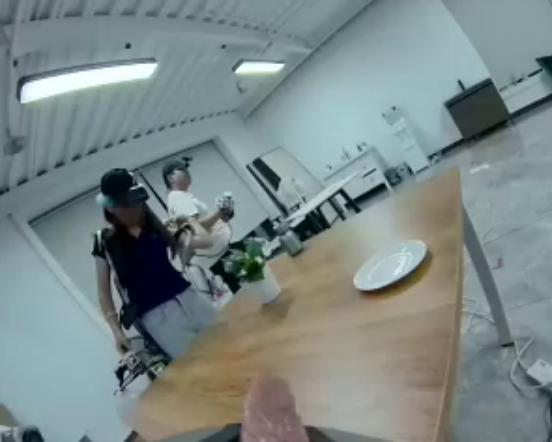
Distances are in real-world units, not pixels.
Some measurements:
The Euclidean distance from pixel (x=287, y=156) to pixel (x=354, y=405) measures 5.49m.
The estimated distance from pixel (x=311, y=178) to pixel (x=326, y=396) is 5.29m.
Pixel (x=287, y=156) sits 5.56m from the camera.
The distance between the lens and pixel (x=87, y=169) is 3.41m.
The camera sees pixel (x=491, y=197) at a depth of 2.16m.
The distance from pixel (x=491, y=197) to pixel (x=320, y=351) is 2.53m.
